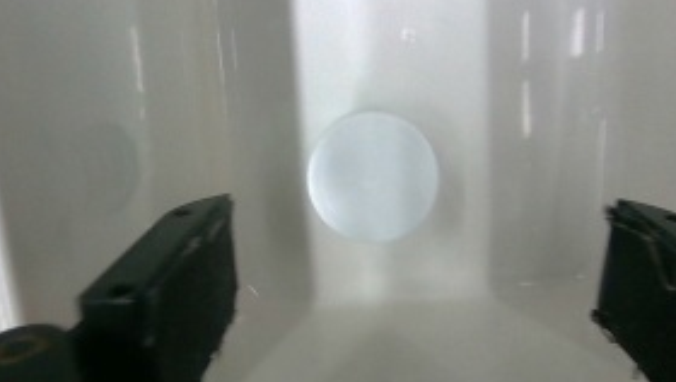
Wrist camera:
The distance separating the small round pale disc at (375, 175) and the surface at (484, 51) is roughly 6.5 cm.
Straight-line distance, the surface at (150, 371) to the surface at (261, 262): 15.2 cm.
The small round pale disc at (375, 175) has a depth from the camera of 21.7 cm.
The depth of the surface at (399, 180) is 21.8 cm.
The range from the camera to the surface at (261, 262) is 22.6 cm.
Looking through the camera, the surface at (484, 51) is about 20.7 cm away.
The surface at (129, 363) lies at roughly 7.4 cm from the camera.
